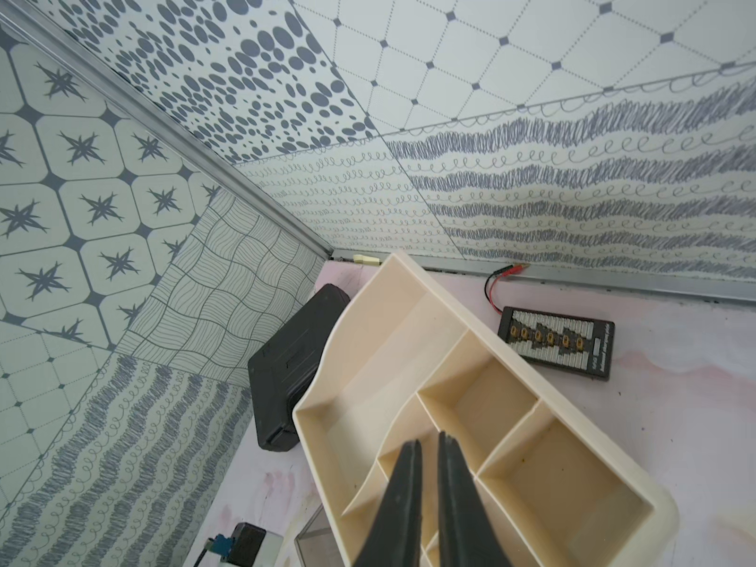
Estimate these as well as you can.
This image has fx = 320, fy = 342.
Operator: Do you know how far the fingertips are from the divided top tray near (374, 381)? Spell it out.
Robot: Seventeen centimetres.
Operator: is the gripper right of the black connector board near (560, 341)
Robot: No.
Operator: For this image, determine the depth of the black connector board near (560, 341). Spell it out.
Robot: Forty-two centimetres.
